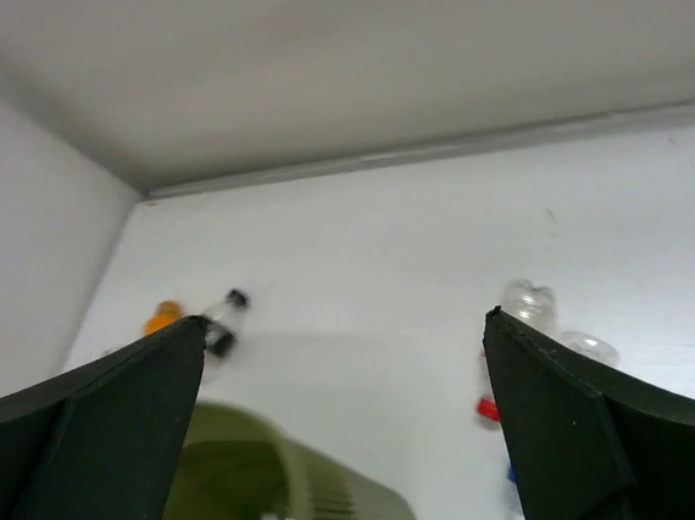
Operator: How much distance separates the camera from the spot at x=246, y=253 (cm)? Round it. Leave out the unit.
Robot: 82
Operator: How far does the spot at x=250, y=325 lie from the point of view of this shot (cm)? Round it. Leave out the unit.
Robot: 74
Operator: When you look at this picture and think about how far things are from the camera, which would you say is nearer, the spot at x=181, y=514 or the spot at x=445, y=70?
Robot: spot at x=181, y=514
